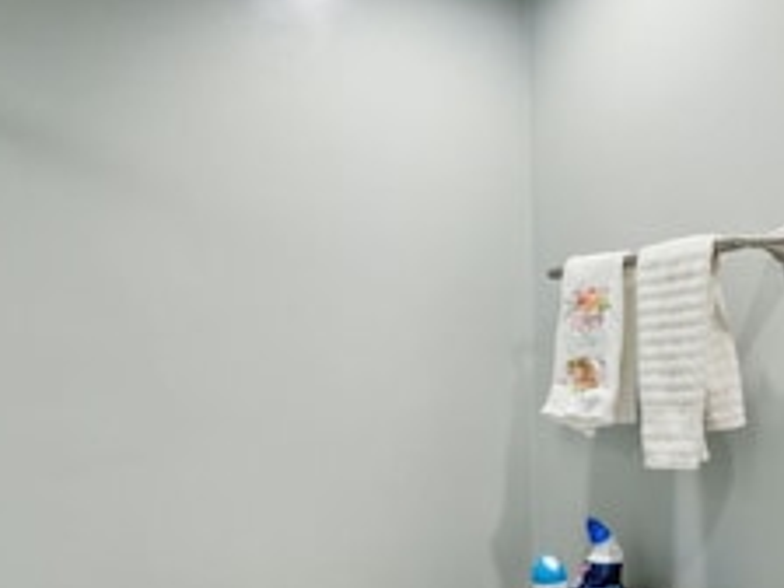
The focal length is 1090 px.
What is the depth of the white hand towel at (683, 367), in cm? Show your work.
Opposite edges: (672, 238), (697, 469)
Actual size ≈ 31.3 cm
Size in the image = √((697 - 672)² + (469 - 238)²) = 232 px
Depth = focal length × actual size / size in the image = 1090 × 31.3 / 232 = 147.1 cm
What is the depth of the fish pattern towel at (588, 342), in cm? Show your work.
Opposite edges: (588, 254), (588, 432)
Actual size ≈ 26.8 cm
Size in the image = 432 - 254 = 178 px
Depth = focal length × actual size / size in the image = 1090 × 26.8 / 178 = 164.1 cm
